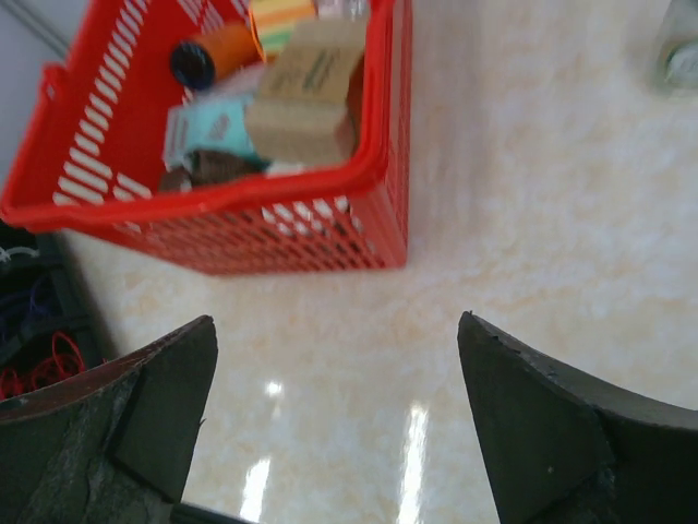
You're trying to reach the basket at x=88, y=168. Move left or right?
For the basket at x=88, y=168, it's left.
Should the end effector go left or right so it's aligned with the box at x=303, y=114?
Hmm, left.
